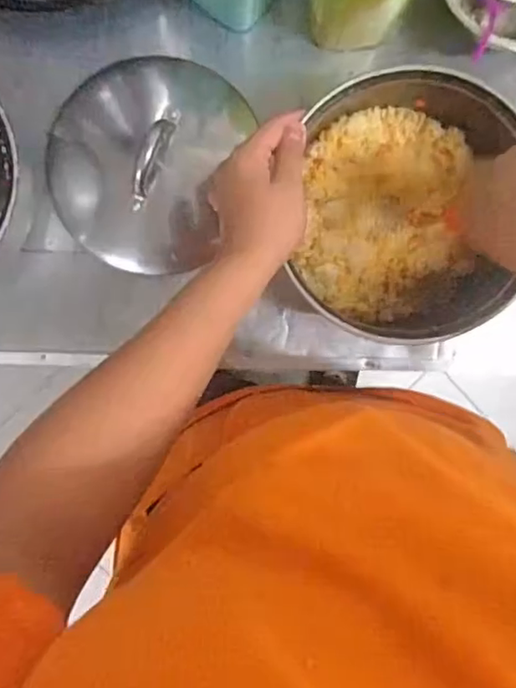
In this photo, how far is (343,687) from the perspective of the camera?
8.20 inches

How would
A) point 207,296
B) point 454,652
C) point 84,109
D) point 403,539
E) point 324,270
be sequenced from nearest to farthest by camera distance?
1. point 454,652
2. point 403,539
3. point 207,296
4. point 324,270
5. point 84,109

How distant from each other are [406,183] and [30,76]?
0.423 m

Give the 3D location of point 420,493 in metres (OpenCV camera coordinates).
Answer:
(0.082, 0.075, 0.313)

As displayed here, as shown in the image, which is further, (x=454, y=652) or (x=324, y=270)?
(x=324, y=270)

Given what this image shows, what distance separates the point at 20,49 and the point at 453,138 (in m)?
0.463

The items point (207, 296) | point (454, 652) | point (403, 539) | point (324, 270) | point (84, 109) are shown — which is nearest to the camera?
point (454, 652)

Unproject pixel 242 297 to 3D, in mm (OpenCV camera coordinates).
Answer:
(-12, -37, 462)

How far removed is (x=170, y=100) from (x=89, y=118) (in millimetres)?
92

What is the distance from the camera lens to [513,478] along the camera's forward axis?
0.353 meters

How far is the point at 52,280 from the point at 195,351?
0.872ft

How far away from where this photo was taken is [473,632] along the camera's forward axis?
22.7 centimetres

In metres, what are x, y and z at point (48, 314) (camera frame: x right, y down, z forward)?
(-0.225, -0.033, 0.647)

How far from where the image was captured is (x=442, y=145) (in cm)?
57.5

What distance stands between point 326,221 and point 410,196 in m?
0.092

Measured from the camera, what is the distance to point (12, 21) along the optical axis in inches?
23.75

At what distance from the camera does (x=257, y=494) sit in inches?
12.99

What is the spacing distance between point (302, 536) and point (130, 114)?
524 millimetres

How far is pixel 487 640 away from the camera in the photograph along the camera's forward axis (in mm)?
222

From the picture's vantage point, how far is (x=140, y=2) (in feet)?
1.980

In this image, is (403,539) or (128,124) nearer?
(403,539)

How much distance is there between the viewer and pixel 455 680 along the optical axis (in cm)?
20.9
